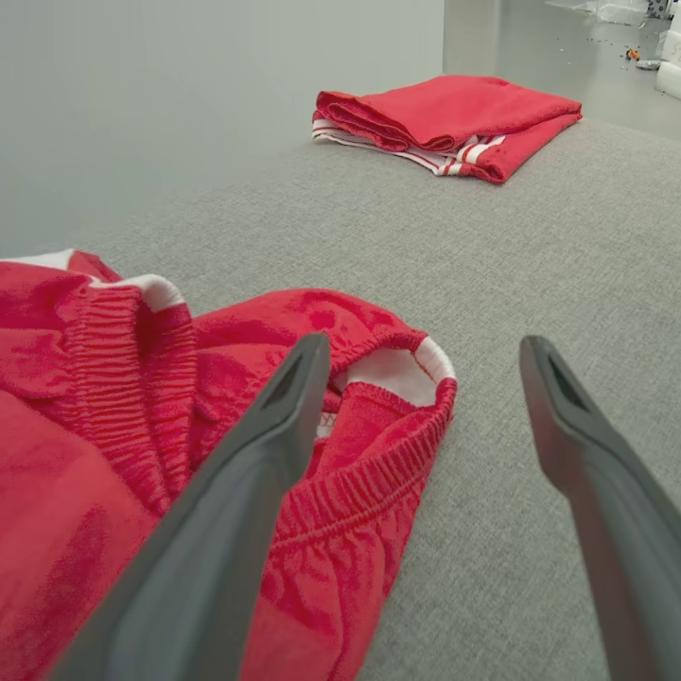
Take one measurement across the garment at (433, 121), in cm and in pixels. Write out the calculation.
Real span ≈ 21.8 cm
Opposite edges: (316, 105), (553, 138)
Span in the image = sqrt((553 - 316)^2 + (138 - 105)^2) = 239 px
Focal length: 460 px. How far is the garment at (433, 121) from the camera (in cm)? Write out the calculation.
Depth = focal length * real span / span in the image = 460 * 21.8 / 239 = 42.0 cm
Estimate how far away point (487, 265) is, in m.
0.272
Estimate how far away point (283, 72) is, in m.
0.739
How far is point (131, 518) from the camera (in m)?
0.097
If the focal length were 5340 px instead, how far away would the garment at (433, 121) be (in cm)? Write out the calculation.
Depth = focal length * real span / span in the image = 5340 * 21.8 / 239 = 487.1 cm
